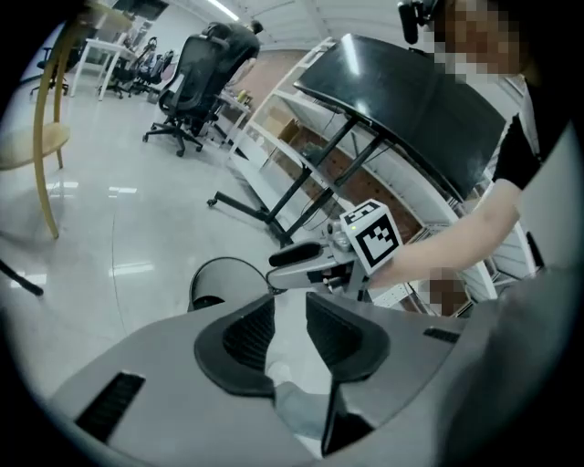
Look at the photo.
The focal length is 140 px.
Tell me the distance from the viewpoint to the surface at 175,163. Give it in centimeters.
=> 86.9 centimeters
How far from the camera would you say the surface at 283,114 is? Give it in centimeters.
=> 110.7 centimeters
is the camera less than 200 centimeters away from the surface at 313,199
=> Yes
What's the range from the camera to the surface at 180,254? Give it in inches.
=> 20.2 inches
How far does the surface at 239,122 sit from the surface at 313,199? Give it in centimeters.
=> 214.0 centimeters
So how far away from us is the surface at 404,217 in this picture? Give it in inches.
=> 44.0 inches
